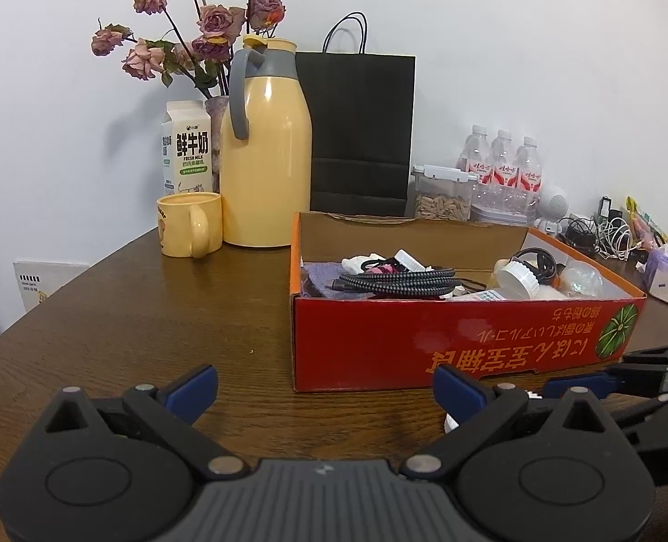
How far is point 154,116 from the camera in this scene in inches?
25.45

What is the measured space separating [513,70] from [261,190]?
0.623 metres

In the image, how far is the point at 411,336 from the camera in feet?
0.650

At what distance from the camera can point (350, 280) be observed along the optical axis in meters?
0.227

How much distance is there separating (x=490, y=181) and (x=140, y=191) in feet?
2.620

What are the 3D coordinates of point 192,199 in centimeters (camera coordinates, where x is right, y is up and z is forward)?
(-21.9, 11.2, 48.4)

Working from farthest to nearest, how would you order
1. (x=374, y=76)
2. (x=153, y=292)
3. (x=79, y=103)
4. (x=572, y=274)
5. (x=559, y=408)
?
(x=79, y=103), (x=374, y=76), (x=153, y=292), (x=572, y=274), (x=559, y=408)

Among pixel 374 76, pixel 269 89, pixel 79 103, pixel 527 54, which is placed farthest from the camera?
pixel 79 103

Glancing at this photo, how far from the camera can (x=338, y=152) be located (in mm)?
574

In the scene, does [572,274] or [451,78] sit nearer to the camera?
[572,274]

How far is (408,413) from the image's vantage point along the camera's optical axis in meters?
0.199

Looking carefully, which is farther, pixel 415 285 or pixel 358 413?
pixel 415 285

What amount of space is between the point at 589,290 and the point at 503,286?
0.098 metres

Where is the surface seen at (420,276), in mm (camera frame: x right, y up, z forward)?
(59, -4, 226)

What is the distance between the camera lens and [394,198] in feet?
1.942

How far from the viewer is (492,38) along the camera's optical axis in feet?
1.828

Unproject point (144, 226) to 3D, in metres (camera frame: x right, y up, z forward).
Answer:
(-0.472, 0.116, 0.745)

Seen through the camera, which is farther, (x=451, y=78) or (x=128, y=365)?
(x=451, y=78)

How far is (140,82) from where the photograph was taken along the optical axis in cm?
61.3

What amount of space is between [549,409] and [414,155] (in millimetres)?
669

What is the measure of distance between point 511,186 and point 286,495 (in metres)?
0.732

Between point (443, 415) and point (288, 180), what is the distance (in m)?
0.376

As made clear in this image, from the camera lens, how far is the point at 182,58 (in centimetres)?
48.3
